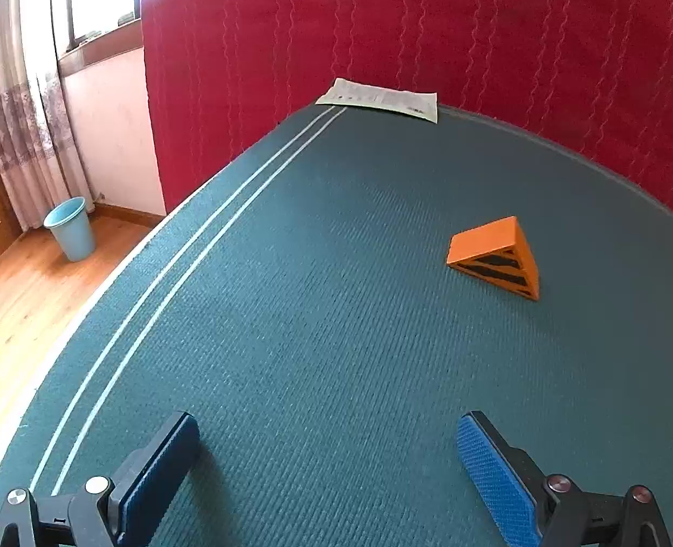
[request] What's nearer the camera in this picture, the spot at pixel 553,404 or the orange wedge near 493,256?
[reply] spot at pixel 553,404
[request] Guess how far the spot at pixel 347,149 is from the lens. In centimeters, please. Digits only.
[reply] 28.1
[request] Depth of the spot at pixel 476,417 from the viewer? In centimeters, please. Digits only.
[reply] 9.8
[request] Tell me how far into the scene the spot at pixel 567,112 sits, measured from the camera. In centimeters, please. Digits only.
[reply] 36.5
[request] what is distance of the spot at pixel 468,320 to the camera
In centimeters, please. Digits only.
[reply] 15.5
